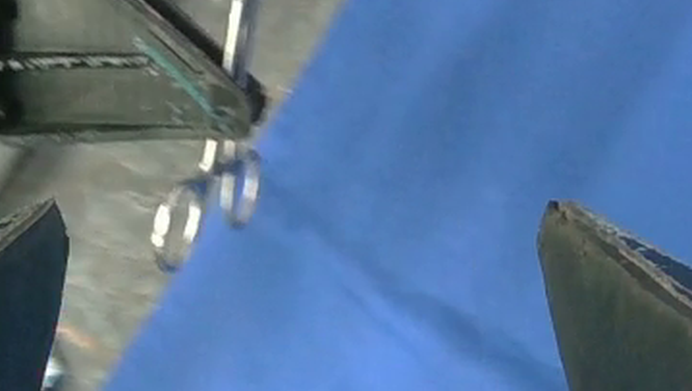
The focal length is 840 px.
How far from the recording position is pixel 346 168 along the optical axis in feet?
1.266

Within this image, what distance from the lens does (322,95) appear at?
1.366 feet

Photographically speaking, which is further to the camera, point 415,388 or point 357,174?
point 357,174

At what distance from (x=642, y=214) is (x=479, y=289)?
0.065m

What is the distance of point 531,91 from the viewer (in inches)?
13.13

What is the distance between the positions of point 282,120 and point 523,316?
181 millimetres

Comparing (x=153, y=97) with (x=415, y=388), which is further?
(x=415, y=388)

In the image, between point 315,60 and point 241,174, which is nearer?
point 241,174

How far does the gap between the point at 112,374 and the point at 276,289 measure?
121 millimetres

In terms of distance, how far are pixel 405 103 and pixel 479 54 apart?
0.040 metres

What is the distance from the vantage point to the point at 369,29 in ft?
1.358

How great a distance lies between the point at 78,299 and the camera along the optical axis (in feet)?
1.680

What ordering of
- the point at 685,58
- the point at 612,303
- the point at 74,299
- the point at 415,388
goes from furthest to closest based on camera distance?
the point at 74,299 → the point at 415,388 → the point at 685,58 → the point at 612,303

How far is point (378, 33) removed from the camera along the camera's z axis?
40.6cm

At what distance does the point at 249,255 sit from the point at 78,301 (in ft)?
0.528

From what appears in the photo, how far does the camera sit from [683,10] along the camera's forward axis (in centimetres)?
30.1

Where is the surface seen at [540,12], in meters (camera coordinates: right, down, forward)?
(0.080, -0.076, 0.344)

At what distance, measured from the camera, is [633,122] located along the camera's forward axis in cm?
29.8

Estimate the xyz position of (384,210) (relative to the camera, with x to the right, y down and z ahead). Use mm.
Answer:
(16, 6, 360)

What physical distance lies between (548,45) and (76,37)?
0.189m

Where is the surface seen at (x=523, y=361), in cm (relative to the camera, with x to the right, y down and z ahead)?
(6.0, 5.6, 29.3)

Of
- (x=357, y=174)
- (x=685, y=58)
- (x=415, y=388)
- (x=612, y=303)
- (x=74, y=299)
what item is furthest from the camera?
(x=74, y=299)

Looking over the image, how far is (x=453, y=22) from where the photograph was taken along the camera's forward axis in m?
0.376
